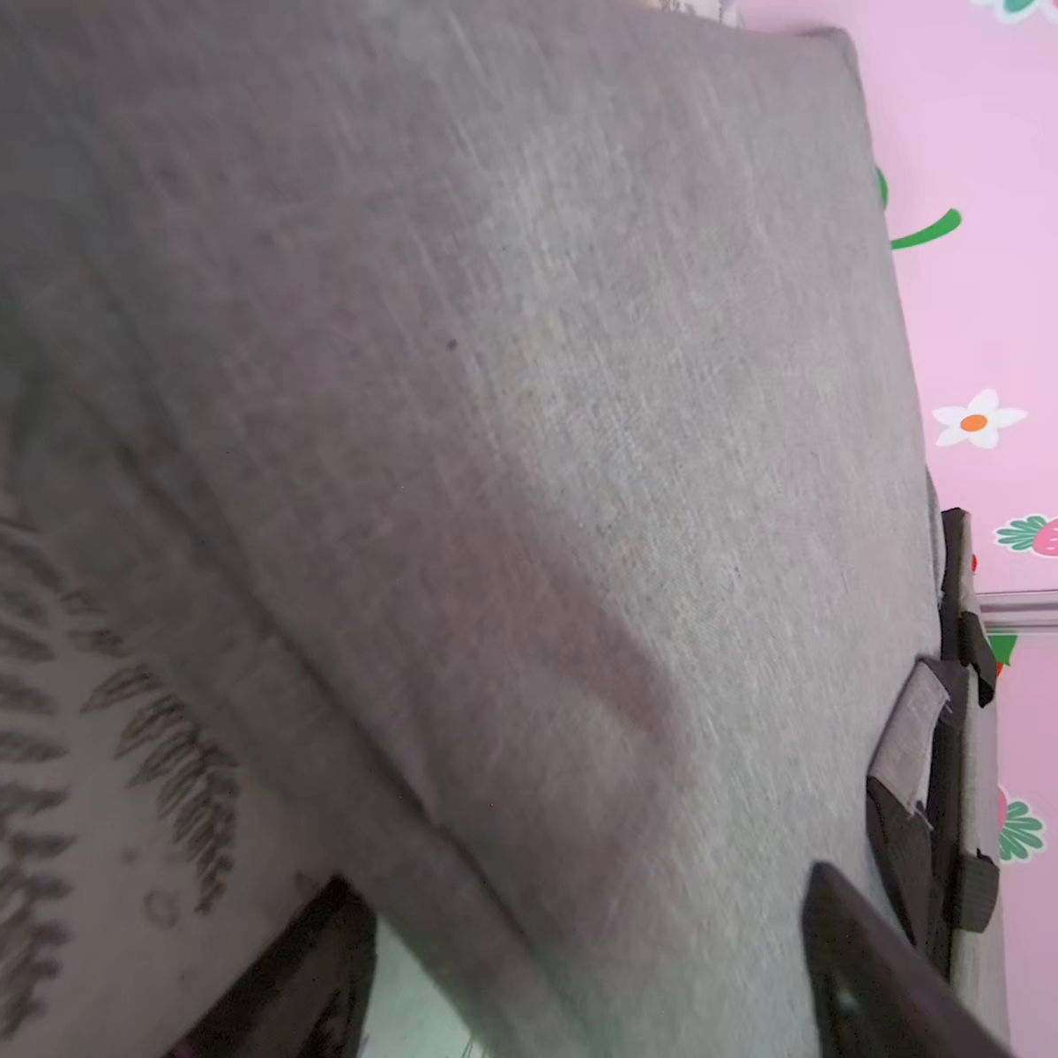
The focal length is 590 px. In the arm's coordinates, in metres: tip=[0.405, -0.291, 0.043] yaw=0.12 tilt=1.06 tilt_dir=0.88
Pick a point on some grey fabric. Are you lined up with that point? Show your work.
Grey fabric: at (412, 314)
Going straight down, the gripper lands at: (586, 879)
Offset right in the picture ~ -0.039 m
Offset up in the picture ~ 0.075 m
Picture right, in the arm's axes = (cos(yaw), sin(yaw)) = (cos(0.12), sin(0.12)) = (0.993, 0.120)
Picture up, in the arm's axes = (-sin(yaw), cos(yaw)) = (-0.120, 0.993)
Move = offset right * picture right + offset up * picture up = -0.039 * (0.993, 0.120) + 0.075 * (-0.120, 0.993) = (-0.048, 0.070) m
Goal = tip + move = (0.405, -0.291) + (-0.048, 0.070) = (0.357, -0.221) m
Length of the move = sqrt((-0.048)**2 + 0.070**2) = 0.085 m
Lined up (within 0.02 m)? 0.085 >= 0.02, so no
